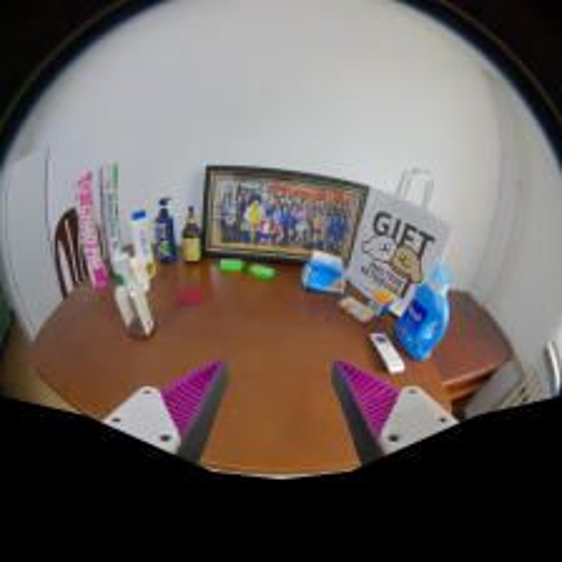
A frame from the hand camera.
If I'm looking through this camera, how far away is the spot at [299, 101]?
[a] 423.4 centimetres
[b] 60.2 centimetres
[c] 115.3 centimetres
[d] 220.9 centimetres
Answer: b
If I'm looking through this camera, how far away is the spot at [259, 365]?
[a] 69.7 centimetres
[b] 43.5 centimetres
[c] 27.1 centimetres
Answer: b
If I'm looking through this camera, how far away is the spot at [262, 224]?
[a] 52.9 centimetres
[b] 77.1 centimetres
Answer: b
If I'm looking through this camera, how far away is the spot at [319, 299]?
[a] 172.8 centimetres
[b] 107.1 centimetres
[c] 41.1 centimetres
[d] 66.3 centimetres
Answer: d
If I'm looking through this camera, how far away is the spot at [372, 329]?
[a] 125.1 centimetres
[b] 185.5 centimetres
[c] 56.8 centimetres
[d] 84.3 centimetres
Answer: c
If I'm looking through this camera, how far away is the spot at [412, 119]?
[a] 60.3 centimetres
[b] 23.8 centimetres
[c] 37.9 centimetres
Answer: a
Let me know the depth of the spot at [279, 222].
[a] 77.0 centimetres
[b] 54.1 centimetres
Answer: a
